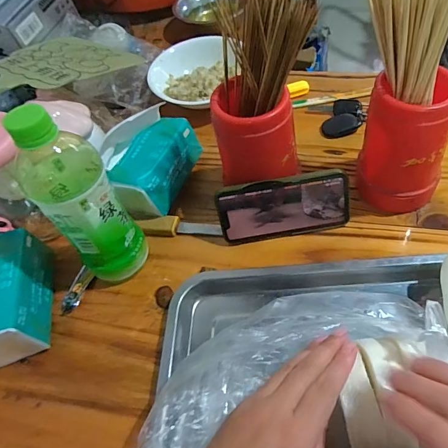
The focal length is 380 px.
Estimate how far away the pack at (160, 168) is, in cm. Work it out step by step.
Edges: (191, 126), (125, 208)
True size ≈ 13.1 cm
Size in the image = √((191 - 125)² + (208 - 126)²) = 105 px
Depth = focal length × true size / size in the image = 380 × 13.1 / 105 = 47.4 cm
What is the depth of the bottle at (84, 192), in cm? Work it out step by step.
Edges: (8, 112), (141, 267)
True size ≈ 19.5 cm
Size in the image = √((141 - 8)² + (267 - 112)²) = 204 px
Depth = focal length × true size / size in the image = 380 × 19.5 / 204 = 36.3 cm
